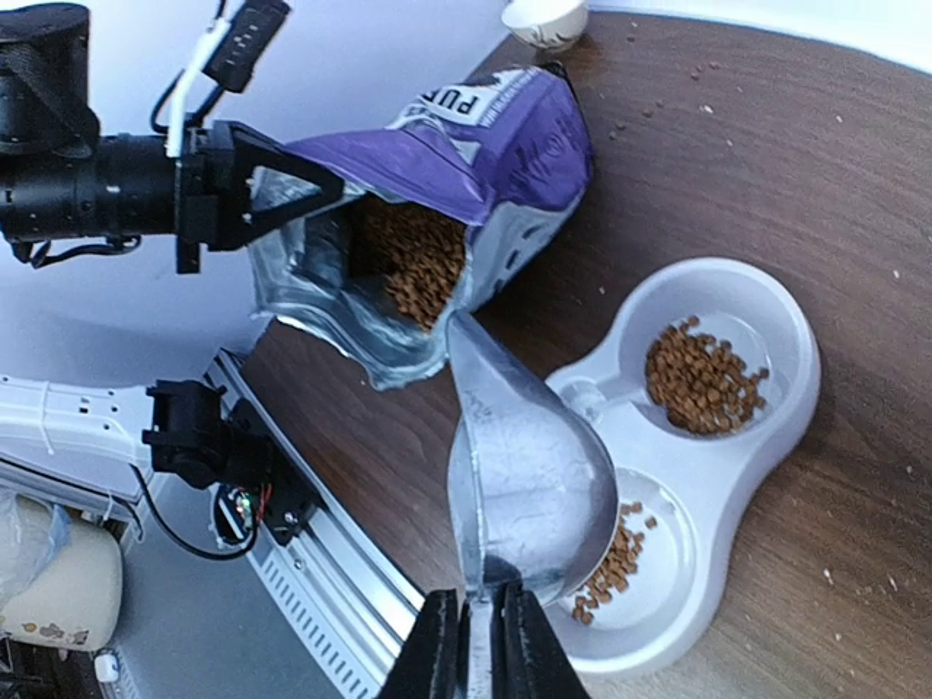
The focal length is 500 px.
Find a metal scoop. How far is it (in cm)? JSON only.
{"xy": [532, 491], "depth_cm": 9.2}
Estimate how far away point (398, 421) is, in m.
0.444
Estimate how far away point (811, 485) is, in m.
0.266
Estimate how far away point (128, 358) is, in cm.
54.9
